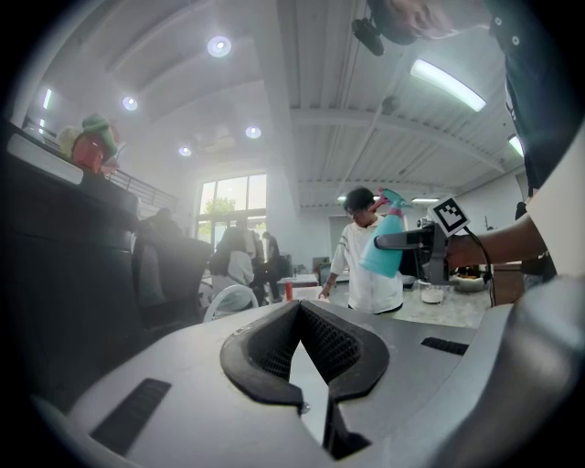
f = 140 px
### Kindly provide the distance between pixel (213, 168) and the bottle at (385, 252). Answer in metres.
6.715 metres

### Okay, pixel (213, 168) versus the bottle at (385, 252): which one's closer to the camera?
the bottle at (385, 252)

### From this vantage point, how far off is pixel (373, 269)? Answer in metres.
0.244 metres

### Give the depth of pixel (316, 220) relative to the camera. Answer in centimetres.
482.5 centimetres

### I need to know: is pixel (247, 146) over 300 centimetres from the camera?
yes

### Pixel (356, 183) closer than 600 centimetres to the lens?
yes

